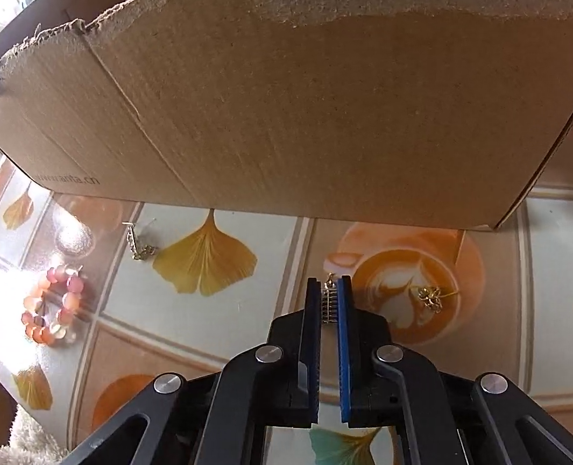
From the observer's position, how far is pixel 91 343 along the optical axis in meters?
0.19

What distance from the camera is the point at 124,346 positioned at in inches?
7.19

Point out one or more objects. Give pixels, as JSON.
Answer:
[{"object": "cardboard box", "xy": [325, 93]}, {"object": "gold chain", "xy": [135, 246]}, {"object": "pink-and-orange bead bracelet", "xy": [54, 305]}, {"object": "gold earring", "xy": [432, 298]}]

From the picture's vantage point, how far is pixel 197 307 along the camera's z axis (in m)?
0.18

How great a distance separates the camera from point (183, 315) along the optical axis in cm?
18.4
